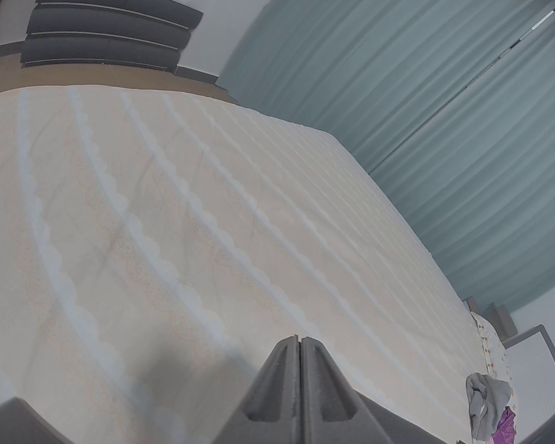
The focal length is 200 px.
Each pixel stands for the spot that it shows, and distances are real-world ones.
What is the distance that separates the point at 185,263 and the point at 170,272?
0.017m

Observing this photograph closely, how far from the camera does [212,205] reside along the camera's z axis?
0.797 ft

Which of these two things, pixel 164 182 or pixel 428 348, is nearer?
pixel 164 182

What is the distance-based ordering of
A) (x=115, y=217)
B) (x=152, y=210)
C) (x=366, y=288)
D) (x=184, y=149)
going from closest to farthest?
(x=115, y=217) → (x=152, y=210) → (x=184, y=149) → (x=366, y=288)

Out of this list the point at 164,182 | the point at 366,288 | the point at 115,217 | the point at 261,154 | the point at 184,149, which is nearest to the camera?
the point at 115,217

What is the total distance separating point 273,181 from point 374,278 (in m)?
0.271

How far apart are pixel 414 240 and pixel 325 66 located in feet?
4.316

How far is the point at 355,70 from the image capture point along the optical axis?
115.7 centimetres

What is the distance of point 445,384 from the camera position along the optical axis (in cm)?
28.8

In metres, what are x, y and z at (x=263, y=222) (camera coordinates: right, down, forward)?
(-0.019, 0.000, 0.278)

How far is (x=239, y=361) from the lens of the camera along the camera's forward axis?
0.148 metres

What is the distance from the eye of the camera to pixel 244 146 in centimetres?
38.2

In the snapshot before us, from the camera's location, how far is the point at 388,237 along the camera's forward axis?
584 mm

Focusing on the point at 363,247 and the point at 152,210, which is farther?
the point at 363,247

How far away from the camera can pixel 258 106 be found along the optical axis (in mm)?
1619

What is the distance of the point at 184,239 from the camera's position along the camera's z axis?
19.4 cm

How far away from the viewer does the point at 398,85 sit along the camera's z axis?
105.2cm

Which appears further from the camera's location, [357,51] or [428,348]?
[357,51]

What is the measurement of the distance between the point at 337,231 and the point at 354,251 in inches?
2.07

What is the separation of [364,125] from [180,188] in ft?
4.489

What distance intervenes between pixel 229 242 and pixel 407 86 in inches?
58.47

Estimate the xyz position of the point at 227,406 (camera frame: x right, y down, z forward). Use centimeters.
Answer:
(-4.2, 13.8, 11.9)

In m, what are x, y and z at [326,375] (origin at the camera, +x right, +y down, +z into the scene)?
(0.017, 0.056, 0.062)
